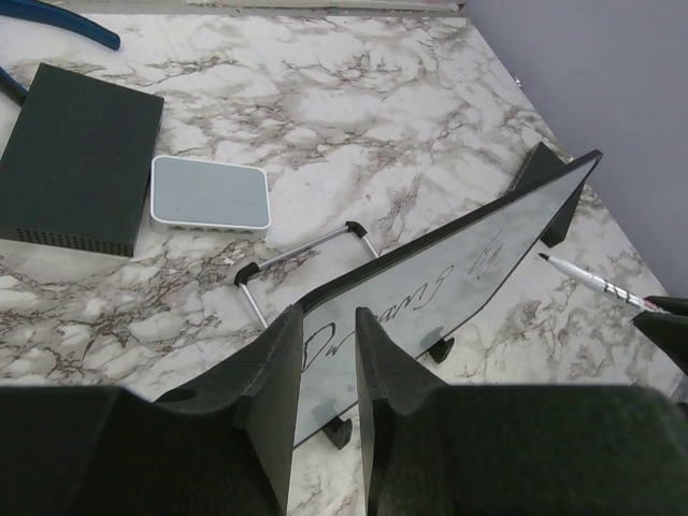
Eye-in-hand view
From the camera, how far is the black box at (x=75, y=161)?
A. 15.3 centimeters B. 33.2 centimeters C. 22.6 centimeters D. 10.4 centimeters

B

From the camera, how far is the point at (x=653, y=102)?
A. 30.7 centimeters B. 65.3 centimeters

B

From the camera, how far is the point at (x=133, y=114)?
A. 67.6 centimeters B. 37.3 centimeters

B

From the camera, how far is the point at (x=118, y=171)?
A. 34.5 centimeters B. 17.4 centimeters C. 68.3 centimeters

A

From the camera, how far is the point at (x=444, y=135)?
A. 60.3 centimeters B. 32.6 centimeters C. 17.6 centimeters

A

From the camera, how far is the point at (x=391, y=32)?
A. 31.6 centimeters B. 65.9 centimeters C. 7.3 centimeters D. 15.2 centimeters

B

